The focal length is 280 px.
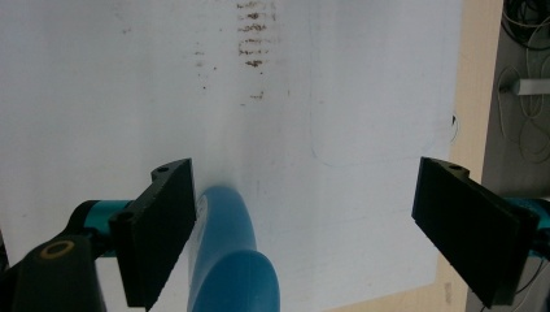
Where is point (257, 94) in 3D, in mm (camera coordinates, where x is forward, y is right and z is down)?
(296, -18, -64)

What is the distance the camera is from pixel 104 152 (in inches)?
10.49

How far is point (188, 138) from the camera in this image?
0.936 ft

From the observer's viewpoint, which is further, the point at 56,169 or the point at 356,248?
the point at 356,248

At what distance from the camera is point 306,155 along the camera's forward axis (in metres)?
0.325

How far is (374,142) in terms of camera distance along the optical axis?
13.65 inches

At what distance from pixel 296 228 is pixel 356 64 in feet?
0.665

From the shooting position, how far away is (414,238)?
396mm

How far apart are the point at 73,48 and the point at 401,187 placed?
39.1cm

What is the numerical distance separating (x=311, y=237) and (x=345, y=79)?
0.191 meters

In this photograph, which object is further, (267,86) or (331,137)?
(331,137)

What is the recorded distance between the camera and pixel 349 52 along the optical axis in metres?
0.315

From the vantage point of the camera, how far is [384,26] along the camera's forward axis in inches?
12.61

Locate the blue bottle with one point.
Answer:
[230,260]

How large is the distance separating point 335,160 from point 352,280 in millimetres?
170

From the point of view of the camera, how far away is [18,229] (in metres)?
0.259

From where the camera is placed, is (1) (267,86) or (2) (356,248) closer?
(1) (267,86)

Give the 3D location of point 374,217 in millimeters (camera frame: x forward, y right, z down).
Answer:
(368, 131, 81)
